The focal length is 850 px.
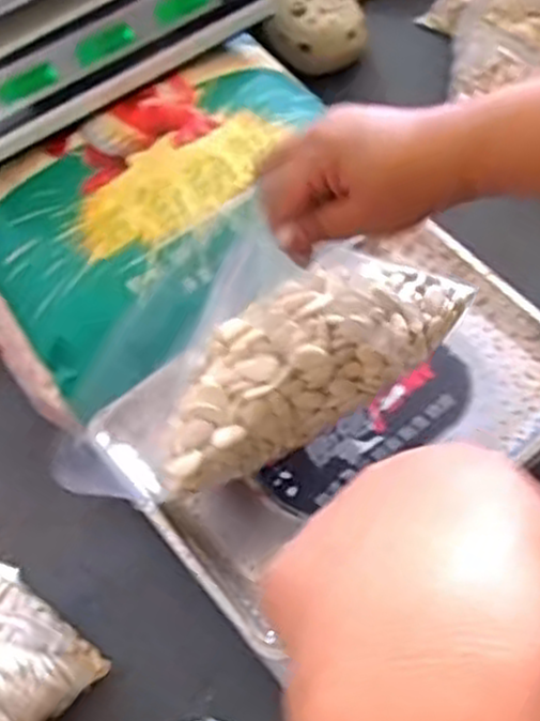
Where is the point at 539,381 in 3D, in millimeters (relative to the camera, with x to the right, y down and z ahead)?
(206, 17, 642)

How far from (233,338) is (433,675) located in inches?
16.77

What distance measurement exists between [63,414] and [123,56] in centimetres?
31.7

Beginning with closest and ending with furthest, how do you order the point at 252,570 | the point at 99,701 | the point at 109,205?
the point at 252,570 → the point at 99,701 → the point at 109,205

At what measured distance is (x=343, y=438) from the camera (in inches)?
24.90

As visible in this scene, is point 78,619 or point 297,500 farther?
point 78,619

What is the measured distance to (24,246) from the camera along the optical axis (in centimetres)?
73.5

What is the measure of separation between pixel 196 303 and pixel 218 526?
0.21 metres

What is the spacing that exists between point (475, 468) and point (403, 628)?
0.06 m

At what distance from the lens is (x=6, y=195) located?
76.1cm

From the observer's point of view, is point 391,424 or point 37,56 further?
point 37,56

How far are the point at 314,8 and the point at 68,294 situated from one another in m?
0.47

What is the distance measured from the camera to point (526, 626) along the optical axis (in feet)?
0.52

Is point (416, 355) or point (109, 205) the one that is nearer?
point (416, 355)

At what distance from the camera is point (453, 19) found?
99.8cm

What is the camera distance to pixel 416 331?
0.53 metres

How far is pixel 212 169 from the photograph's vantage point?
0.75 metres

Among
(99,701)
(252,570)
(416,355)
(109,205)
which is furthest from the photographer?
(109,205)

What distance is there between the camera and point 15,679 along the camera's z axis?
543 millimetres

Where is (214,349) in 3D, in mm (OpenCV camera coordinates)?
(-36, -6, 565)

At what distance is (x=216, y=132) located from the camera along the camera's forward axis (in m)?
0.77

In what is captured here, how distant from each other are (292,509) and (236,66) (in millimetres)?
442

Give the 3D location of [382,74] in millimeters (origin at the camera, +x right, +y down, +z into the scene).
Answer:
(132, -330, 1026)
